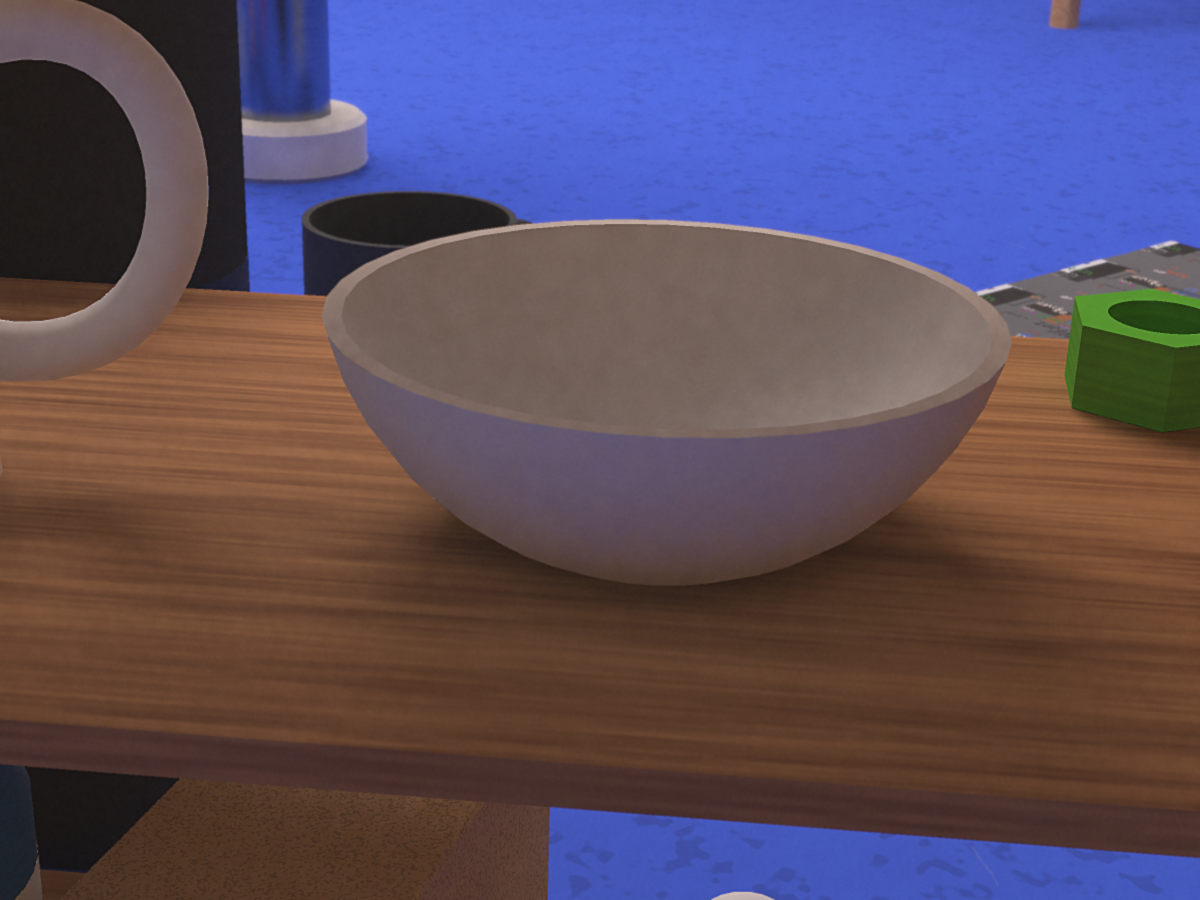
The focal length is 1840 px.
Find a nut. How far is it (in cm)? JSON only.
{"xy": [1136, 359], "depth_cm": 34.4}
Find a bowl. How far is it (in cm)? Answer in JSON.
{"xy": [663, 365], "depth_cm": 33.2}
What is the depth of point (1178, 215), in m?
1.146
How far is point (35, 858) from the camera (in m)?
0.337
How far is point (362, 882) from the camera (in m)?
0.342
